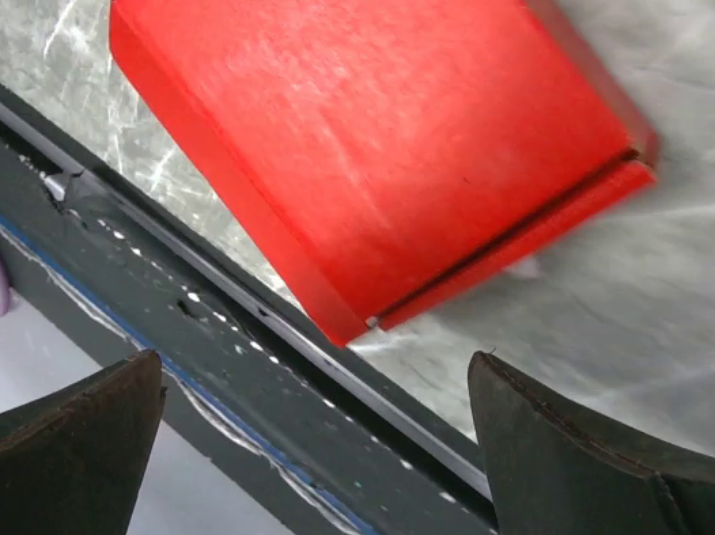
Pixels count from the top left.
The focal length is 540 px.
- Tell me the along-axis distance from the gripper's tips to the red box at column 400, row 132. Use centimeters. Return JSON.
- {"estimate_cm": 2.6}
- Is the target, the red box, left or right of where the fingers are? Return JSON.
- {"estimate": "right"}
